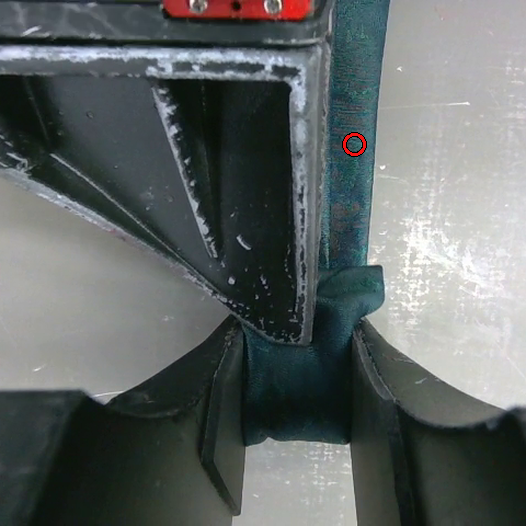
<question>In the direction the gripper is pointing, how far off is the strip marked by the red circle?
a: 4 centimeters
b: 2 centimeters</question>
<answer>a</answer>
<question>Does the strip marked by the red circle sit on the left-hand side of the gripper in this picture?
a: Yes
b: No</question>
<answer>b</answer>
